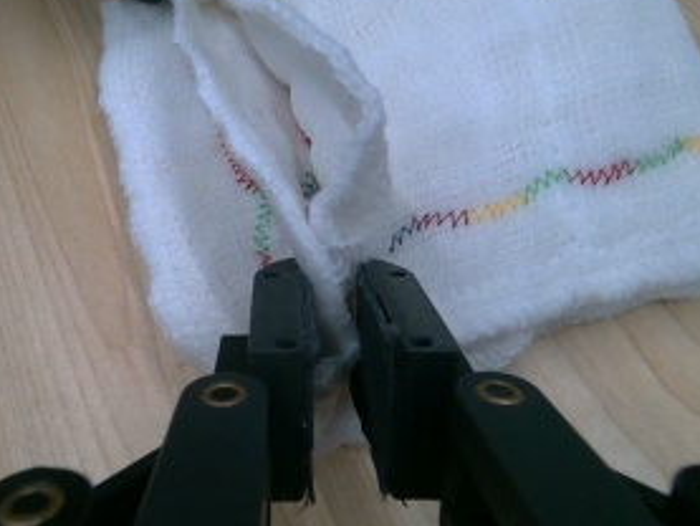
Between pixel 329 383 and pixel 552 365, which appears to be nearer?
pixel 329 383

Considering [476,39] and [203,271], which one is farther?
[476,39]

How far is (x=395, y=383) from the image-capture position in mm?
75

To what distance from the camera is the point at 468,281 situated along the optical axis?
0.363 feet

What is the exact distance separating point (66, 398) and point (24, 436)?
12 mm

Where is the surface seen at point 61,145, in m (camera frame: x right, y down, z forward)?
(-0.080, -0.033, 0.145)

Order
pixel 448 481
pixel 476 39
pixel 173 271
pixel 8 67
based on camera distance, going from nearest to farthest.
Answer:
pixel 448 481, pixel 173 271, pixel 476 39, pixel 8 67

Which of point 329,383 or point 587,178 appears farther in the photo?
point 587,178

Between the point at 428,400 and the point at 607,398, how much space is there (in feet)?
0.249

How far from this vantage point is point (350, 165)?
9.5 centimetres

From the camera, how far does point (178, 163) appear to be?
12.1 cm

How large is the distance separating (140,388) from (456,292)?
7.2cm

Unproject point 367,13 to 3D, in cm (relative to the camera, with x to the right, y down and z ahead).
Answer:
(0.4, -6.0, 13.4)

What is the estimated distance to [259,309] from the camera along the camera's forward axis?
82 mm

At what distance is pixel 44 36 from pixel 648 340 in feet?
0.624

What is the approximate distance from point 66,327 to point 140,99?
5.9 centimetres

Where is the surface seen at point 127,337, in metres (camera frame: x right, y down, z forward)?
(-0.052, 0.018, 0.124)

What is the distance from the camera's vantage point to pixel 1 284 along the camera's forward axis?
0.412ft

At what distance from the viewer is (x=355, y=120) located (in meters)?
0.096

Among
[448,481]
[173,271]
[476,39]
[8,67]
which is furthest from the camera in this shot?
[8,67]

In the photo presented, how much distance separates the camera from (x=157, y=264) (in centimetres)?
10.6

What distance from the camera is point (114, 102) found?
0.136 m

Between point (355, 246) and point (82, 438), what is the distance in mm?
73
